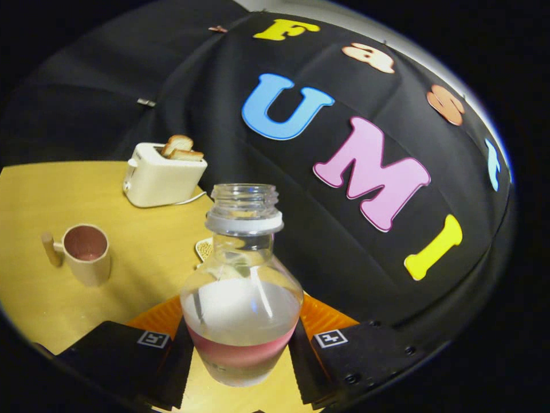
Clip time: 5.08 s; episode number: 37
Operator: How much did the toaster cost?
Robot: Can't tell from the photo.
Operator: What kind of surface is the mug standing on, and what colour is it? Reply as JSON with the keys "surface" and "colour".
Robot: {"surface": "table", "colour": "yellowish tan"}
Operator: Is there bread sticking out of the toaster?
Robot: Yes, there is.
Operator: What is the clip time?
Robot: 5.08 s
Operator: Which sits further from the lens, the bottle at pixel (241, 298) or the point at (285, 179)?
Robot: The point at (285, 179).
